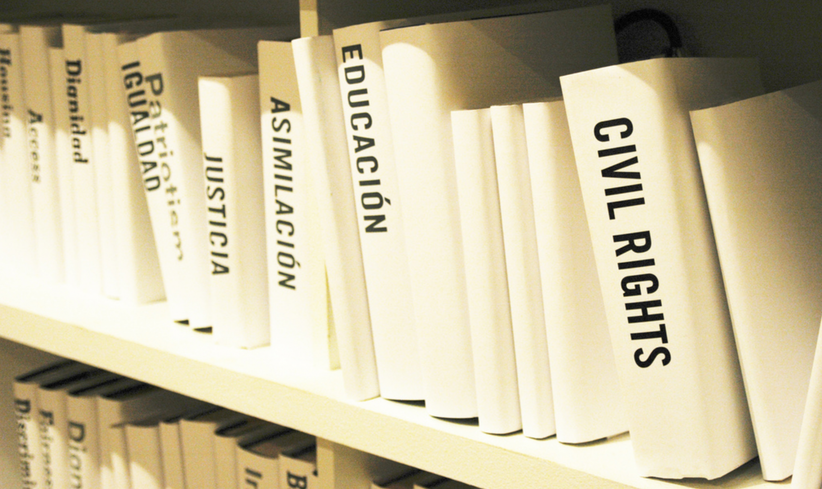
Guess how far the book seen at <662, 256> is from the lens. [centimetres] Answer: Roughly 68.5 centimetres from the viewpoint.
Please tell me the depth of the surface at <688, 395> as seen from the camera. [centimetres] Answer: 69.3 centimetres, roughly.
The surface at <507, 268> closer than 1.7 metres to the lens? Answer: yep
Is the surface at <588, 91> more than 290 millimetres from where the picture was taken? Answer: yep
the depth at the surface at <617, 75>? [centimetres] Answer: It's about 67.7 centimetres away.
